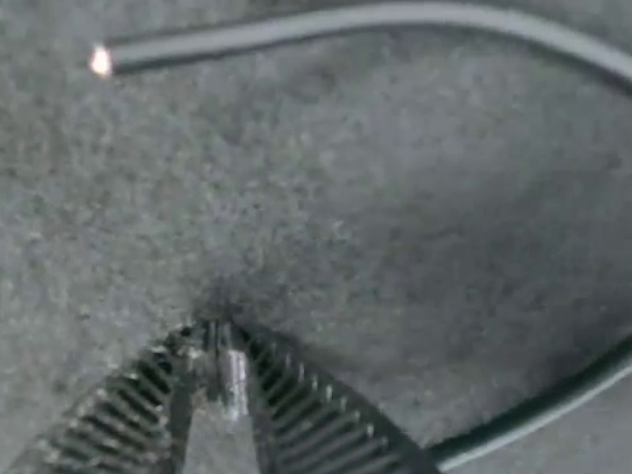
How far are the spot at (x=441, y=306) and the spot at (x=145, y=199) from each other, in inches? Answer in a sentence. -> A straight line from the spot at (x=441, y=306) to the spot at (x=145, y=199) would be 2.2 inches long.
Checking: how far is the spot at (x=298, y=472) from my camera right now, in inches? Answer in a sentence. -> The estimated depth of the spot at (x=298, y=472) from the camera is 3.4 inches.
I need to know which of the spot at (x=429, y=0) and the spot at (x=289, y=332) is farther from the camera. Answer in a sentence. -> Of the spot at (x=429, y=0) and the spot at (x=289, y=332), the one with the larger depth is the spot at (x=289, y=332).
In this picture, how far from the camera is the spot at (x=145, y=199), in inches? Answer in a sentence. -> From where the picture was taken, the spot at (x=145, y=199) is about 3.8 inches away.
What's the distance from my viewpoint to the spot at (x=117, y=179), in inches? Answer in a sentence. -> The range from the camera to the spot at (x=117, y=179) is 3.8 inches.
